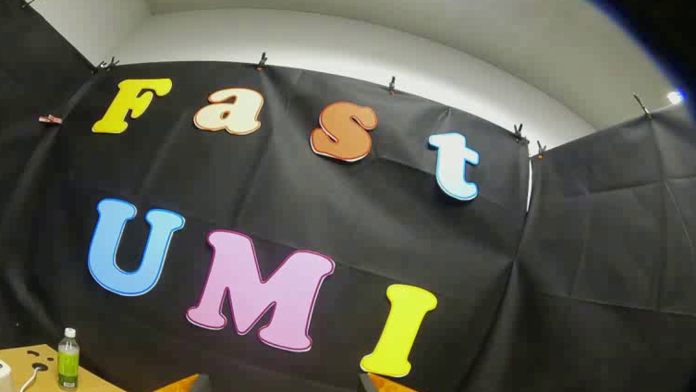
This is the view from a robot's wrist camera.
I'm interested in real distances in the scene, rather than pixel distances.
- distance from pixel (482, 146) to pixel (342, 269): 713 millimeters
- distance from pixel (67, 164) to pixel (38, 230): 310 millimeters
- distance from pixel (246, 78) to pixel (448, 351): 1220 millimeters
